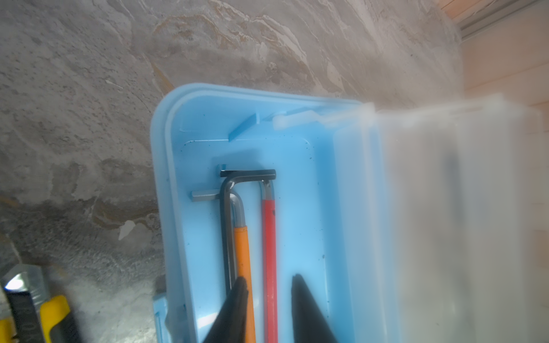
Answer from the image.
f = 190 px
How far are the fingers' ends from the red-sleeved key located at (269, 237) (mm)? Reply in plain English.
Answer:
78 millimeters from the fingertips.
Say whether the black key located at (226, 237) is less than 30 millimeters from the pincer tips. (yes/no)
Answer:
No.
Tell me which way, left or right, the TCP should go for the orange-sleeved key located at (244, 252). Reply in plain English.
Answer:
Left, I think.
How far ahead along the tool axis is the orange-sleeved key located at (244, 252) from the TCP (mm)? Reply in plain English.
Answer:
It's 56 millimeters.
